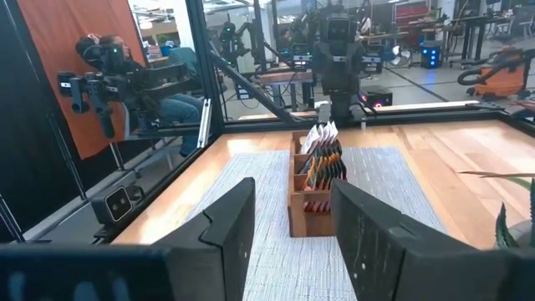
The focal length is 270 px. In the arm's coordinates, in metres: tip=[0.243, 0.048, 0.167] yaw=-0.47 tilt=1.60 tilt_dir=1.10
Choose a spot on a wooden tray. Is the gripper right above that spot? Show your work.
Wooden tray: pixel (311, 224)
Spot straight below the gripper: below the image
Error right in the image ≈ 0.027 m
Error up in the image ≈ 0.199 m
Image right, in the arm's axes = (cos(yaw), sin(yaw)) = (cos(-0.47), sin(-0.47)) = (0.892, -0.453)
Image up, in the arm's axes = (-sin(yaw), cos(yaw)) = (0.453, 0.892)
Move = error right * image right + error up * image up = 0.027 * (0.892, -0.453) + 0.199 * (0.453, 0.892) = (0.114, 0.165) m
Target = tip + move = (0.243, 0.048) + (0.114, 0.165) = (0.357, 0.213) m
Length of the move = sqrt(0.114^2 + 0.165^2) = 0.201 m
Lined up (within 0.02 m)? 0.201 >= 0.02, so no
